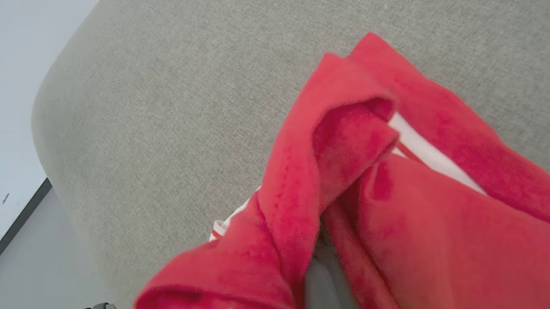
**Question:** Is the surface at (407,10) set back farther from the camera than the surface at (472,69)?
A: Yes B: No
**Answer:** A

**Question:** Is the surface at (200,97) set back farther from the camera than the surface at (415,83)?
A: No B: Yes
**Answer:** B

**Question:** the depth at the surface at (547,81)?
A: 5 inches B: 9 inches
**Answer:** A

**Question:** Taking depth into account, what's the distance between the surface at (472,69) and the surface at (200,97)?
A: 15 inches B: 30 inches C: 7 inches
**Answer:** C

